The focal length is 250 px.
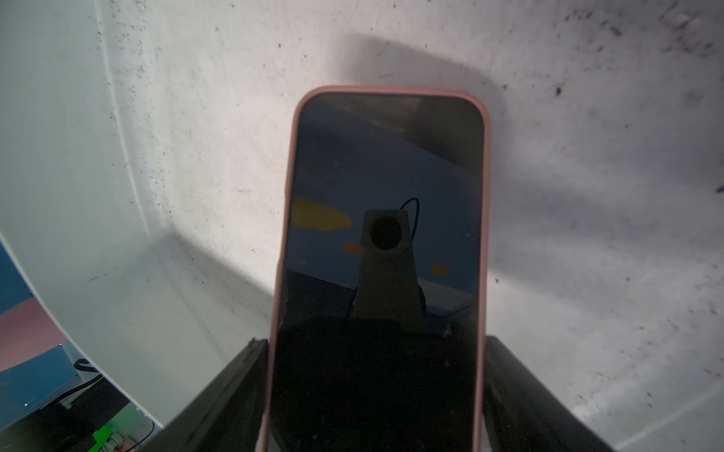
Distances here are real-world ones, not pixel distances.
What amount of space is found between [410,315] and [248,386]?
55 millimetres

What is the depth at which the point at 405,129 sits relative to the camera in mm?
88

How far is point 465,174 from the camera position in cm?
8.5

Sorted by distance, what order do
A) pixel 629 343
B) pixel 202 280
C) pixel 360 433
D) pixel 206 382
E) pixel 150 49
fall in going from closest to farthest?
pixel 360 433, pixel 629 343, pixel 150 49, pixel 206 382, pixel 202 280

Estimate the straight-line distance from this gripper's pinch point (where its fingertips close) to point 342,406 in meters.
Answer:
0.017

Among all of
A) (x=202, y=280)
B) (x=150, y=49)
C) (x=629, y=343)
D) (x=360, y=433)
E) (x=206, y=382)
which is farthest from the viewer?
(x=202, y=280)

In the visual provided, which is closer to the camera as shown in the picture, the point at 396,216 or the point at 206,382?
the point at 396,216

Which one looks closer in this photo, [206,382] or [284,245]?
[284,245]

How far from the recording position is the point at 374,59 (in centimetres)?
10.7

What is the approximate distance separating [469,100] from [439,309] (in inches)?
2.58

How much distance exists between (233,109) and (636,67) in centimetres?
17.3

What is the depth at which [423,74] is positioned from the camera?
0.333ft

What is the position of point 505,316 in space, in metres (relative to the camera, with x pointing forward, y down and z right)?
(0.126, 0.047, 0.071)

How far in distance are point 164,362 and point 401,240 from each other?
0.678 ft

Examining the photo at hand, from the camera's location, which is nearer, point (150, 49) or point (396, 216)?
point (396, 216)

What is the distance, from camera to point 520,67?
89mm

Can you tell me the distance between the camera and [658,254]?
93 mm

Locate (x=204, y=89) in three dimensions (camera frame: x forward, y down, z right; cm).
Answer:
(14.8, -6.8, -9.1)

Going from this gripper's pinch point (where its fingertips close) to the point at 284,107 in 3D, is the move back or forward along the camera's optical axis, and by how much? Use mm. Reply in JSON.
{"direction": "forward", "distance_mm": 36}

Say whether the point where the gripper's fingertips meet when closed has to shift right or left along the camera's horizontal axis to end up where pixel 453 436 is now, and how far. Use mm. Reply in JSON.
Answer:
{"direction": "right", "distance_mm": 28}

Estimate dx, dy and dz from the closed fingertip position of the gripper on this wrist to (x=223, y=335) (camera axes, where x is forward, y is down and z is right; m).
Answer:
(0.109, 0.040, -0.112)

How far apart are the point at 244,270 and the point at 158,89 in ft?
0.419

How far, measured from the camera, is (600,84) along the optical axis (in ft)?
0.272

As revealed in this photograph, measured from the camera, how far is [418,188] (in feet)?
0.285

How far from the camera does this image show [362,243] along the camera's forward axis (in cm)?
8.6

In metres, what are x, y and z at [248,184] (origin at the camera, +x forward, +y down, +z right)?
(0.163, -0.018, -0.072)
